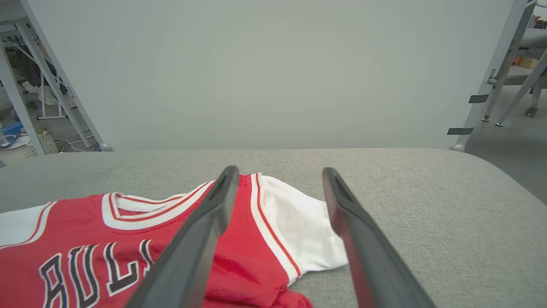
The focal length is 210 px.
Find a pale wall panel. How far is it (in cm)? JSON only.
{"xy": [273, 72], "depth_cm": 54.0}
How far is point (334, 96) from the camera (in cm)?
55.4
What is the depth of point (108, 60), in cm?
57.9
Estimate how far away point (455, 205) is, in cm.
25.8
